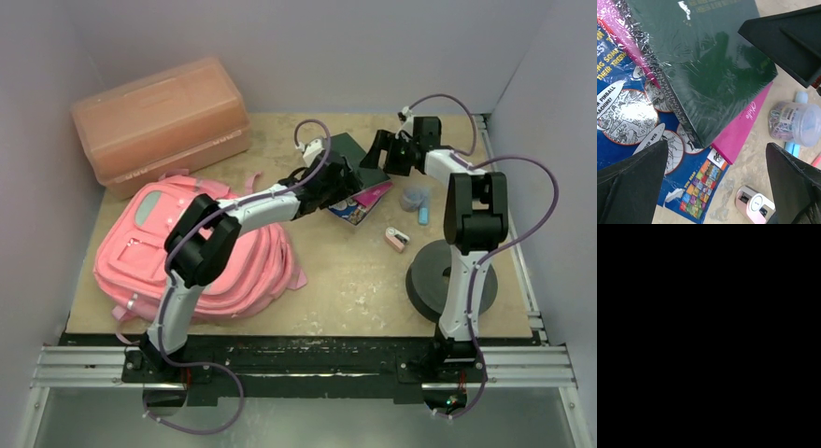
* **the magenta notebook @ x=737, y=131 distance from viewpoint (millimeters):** 208
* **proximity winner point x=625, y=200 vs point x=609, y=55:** point x=625, y=200
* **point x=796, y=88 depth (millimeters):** 323
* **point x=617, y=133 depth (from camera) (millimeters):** 150
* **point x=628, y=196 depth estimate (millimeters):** 92
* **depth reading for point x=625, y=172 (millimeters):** 91
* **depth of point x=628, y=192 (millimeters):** 92
